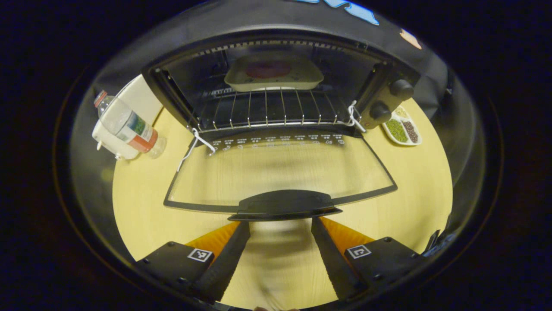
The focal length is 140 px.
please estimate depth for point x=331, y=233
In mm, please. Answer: ~96 millimeters.
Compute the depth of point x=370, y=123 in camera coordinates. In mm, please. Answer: ~186 millimeters.
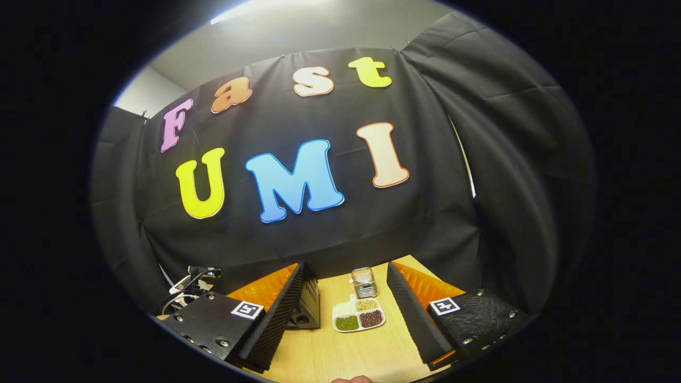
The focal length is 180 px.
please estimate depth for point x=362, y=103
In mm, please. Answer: ~663 millimeters.
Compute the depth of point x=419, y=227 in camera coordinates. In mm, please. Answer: ~713 millimeters.
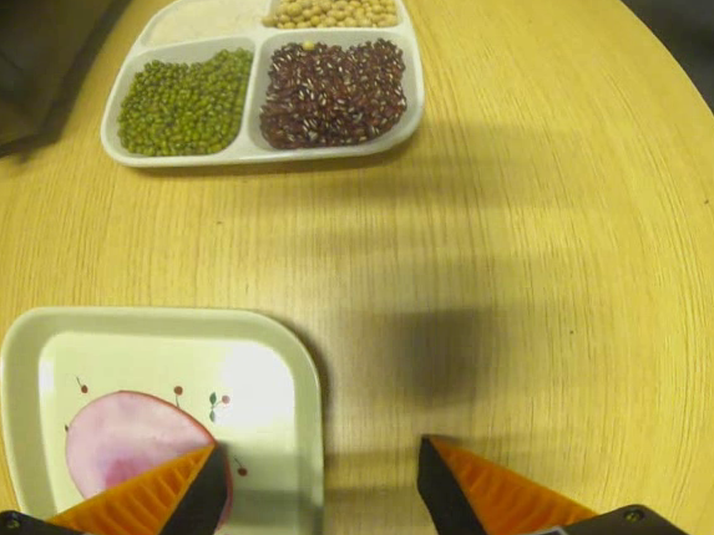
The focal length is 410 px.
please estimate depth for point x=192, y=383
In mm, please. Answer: ~140 millimeters.
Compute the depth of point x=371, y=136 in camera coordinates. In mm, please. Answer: ~159 millimeters.
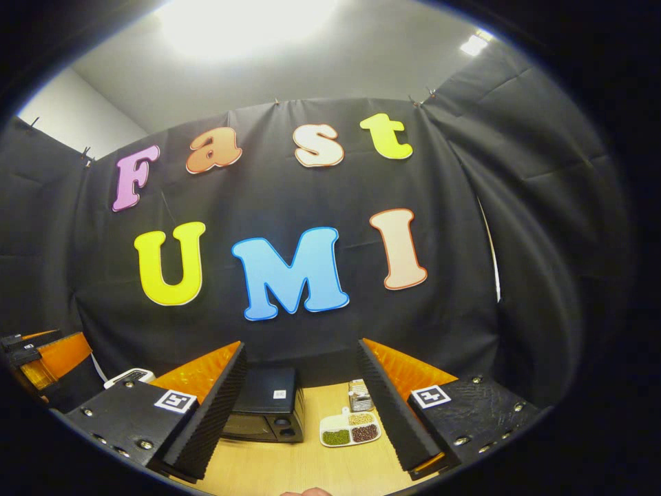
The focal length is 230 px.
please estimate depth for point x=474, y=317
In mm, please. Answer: ~735 millimeters.
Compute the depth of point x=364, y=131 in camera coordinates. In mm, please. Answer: ~844 millimeters.
